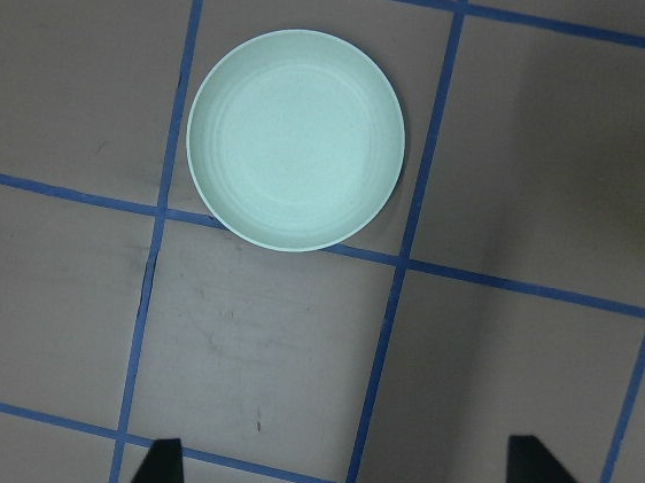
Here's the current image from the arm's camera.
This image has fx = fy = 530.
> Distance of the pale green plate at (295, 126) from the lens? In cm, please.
~50.3 cm
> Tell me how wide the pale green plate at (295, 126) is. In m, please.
~0.199 m
